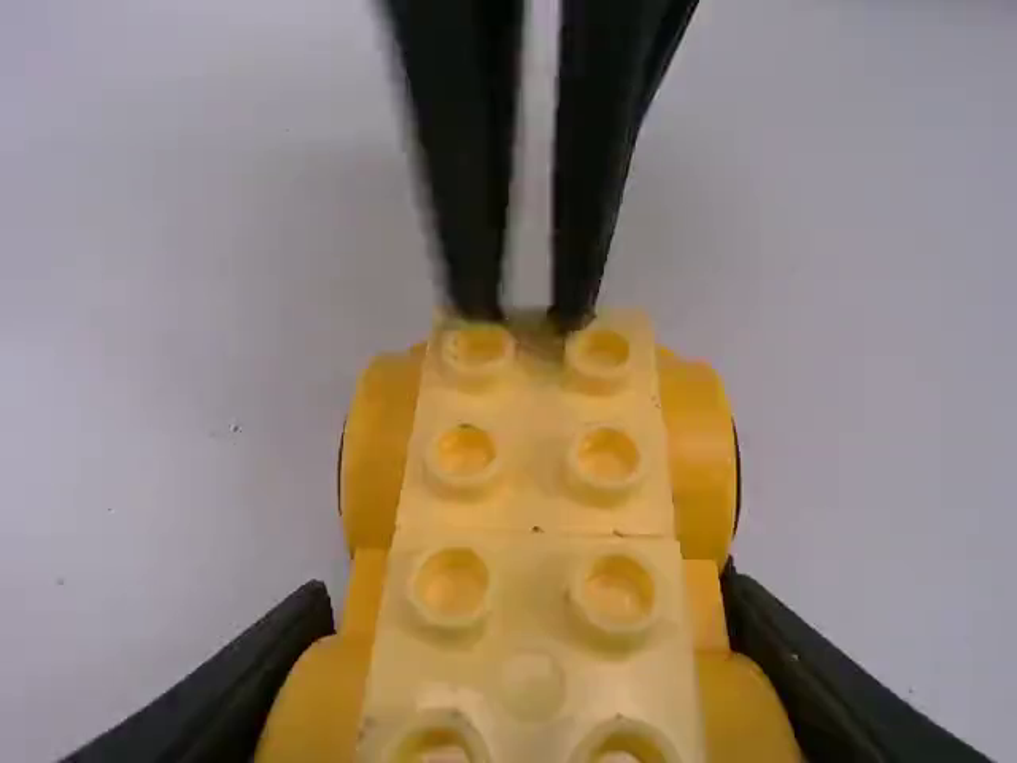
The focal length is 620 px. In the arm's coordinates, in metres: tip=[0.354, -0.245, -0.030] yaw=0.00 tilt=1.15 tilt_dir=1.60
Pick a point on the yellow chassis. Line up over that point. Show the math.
Yellow chassis: pixel (533, 549)
Where the gripper would land: (525, 612)
Offset right in the image ≈ 0.003 m
Offset up in the image ≈ -0.005 m (as if seen from straight overhead; perspective puts the point's pixel above the landing spot)
Image right, in the arm's axes = (cos(yaw), sin(yaw)) = (cos(0.00), sin(0.00)) = (1.000, 0.000)
Image up, in the arm's axes = (-sin(yaw), cos(yaw)) = (0.000, 1.000)
Move = offset right · image right + offset up · image up = 0.003 · (1.000, 0.000) + (-0.005) · (0.000, 1.000) = (0.003, -0.005) m
Target = tip + move = (0.354, -0.245) + (0.003, -0.005) = (0.357, -0.250) m
Length of the move = √(0.003² + (-0.005)²) = 0.006 m
Lined up before the move (within 0.02 m)? 0.006 < 0.02, so yes
